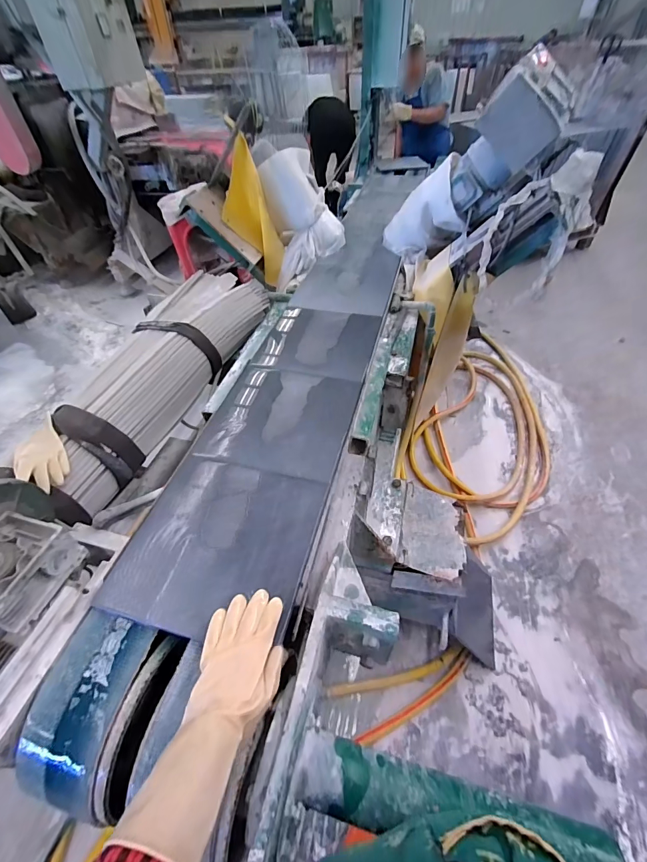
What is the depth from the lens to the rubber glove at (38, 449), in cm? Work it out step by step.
Edge pixels: (57, 432), (16, 479)
True size parallel to the image plane ≈ 14.6 cm
Size in the image = √((57 - 16)² + (479 - 432)²) = 62 px
Focal length ≈ 370 px
Depth = focal length × true size / size in the image = 370 × 14.6 / 62 = 87.1 cm
